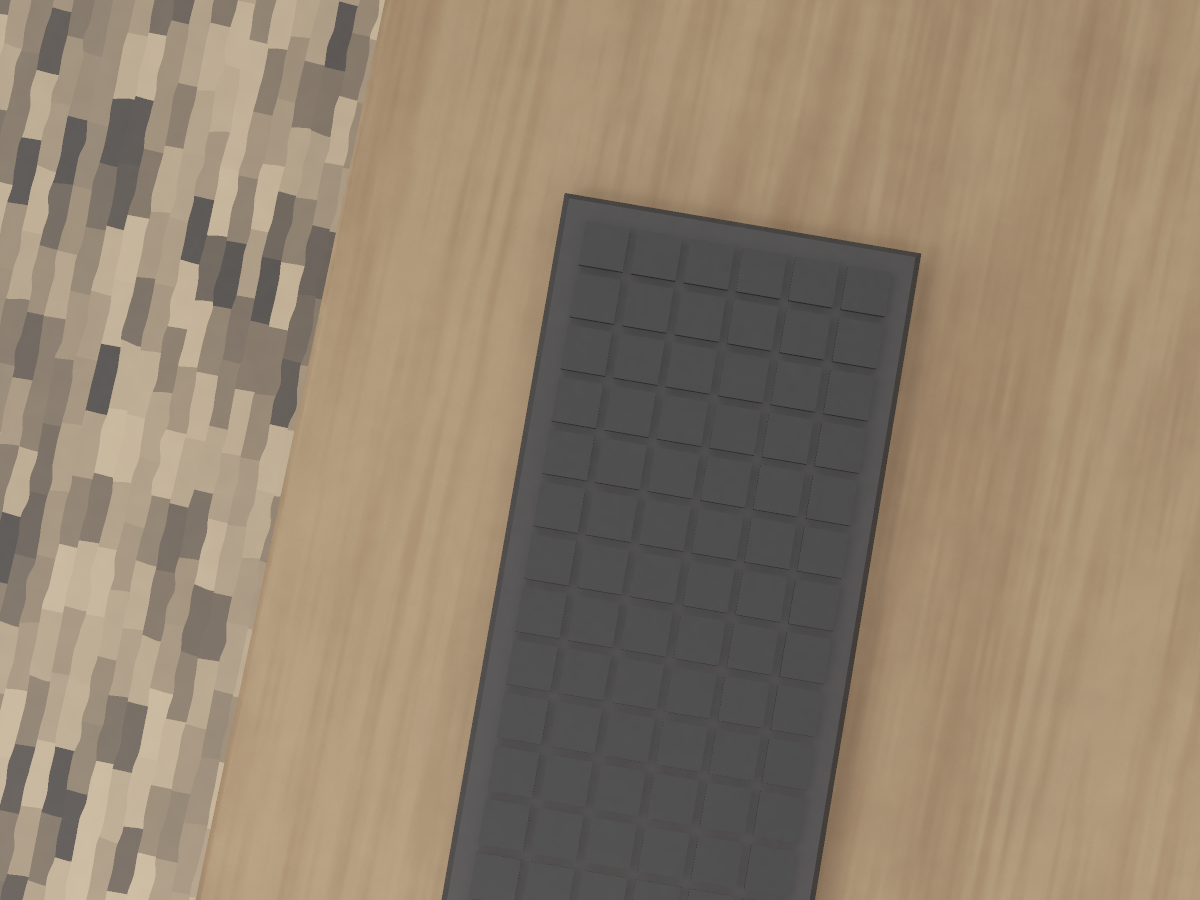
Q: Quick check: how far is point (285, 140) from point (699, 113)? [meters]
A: Just about 1.0 m.
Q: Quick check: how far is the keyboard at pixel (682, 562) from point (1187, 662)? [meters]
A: Just about 0.2 m.
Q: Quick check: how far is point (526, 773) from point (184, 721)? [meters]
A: Just about 1.0 m.
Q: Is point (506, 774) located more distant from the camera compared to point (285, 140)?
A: no
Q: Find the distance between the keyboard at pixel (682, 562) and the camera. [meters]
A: It's about 1.3 m away.
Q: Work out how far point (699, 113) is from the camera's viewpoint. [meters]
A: Depth: 1.4 m.
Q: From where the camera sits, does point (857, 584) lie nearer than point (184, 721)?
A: yes
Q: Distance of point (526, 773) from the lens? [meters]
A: 1.3 m from the camera.
